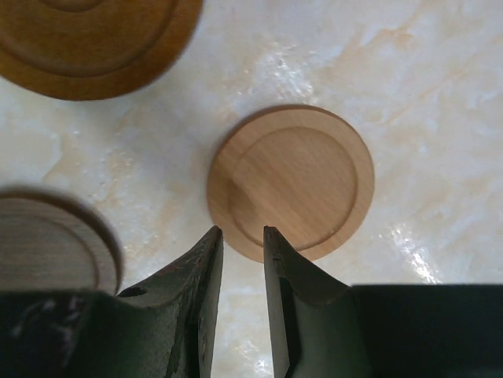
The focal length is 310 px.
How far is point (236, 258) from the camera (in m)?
0.182
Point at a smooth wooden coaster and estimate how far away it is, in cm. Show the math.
Location: (294, 169)
Endpoints: (208, 187), (373, 179)
Size in pixels = √((373 - 208)² + (187 - 179)²) = 165 px
True size ≈ 9.0 cm
Distance from the camera = focal length · true size / size in pixels = 310 · 9.0 / 165 = 16.9 cm
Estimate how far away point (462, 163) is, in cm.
17.5
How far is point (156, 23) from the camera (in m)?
0.128
